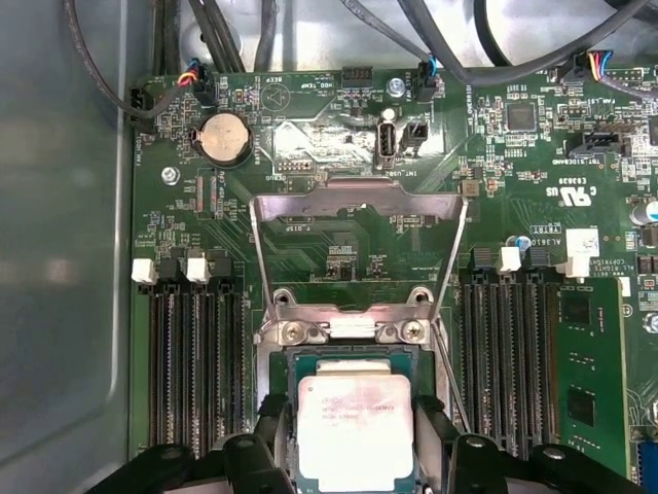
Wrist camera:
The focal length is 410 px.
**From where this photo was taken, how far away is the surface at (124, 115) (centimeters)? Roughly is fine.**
17 cm

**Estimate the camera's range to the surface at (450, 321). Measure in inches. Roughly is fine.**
6 in

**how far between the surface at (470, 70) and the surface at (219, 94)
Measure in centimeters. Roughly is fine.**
10 cm

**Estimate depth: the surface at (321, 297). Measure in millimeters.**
165 mm

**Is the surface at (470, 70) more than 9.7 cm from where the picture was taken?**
yes

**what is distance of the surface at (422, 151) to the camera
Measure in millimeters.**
168 mm

